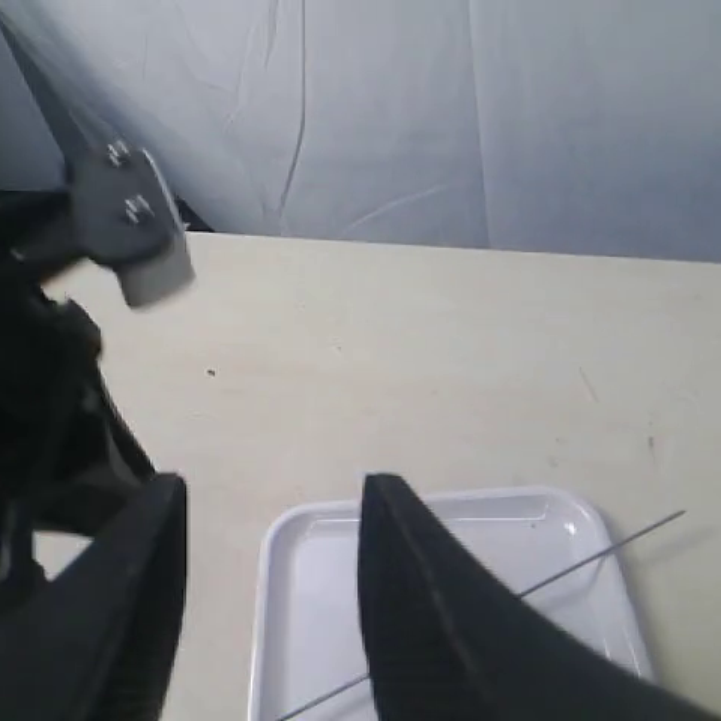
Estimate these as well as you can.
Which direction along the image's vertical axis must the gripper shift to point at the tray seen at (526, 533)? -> down
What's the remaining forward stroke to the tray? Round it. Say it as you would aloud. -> twenty-six centimetres
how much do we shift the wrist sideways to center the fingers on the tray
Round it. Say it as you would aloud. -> right: fifteen centimetres
